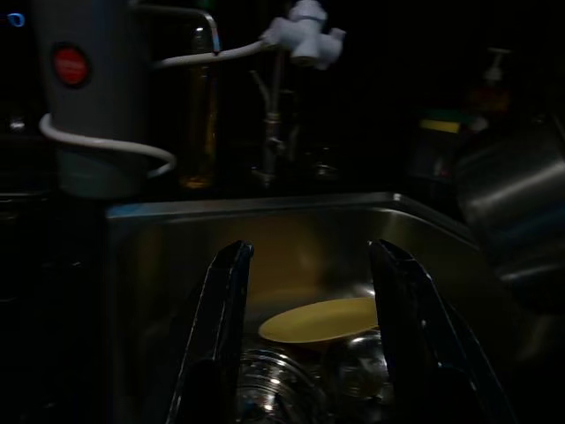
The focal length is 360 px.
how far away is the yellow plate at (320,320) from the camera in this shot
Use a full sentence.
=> In this image, the depth of the yellow plate at (320,320) is roughly 585 mm.
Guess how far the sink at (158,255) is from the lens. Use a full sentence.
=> Seen from the camera, the sink at (158,255) lies at a depth of 490 mm.
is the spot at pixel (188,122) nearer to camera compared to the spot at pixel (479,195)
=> nope
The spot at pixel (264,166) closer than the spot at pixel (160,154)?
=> nope
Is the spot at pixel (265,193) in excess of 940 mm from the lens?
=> nope
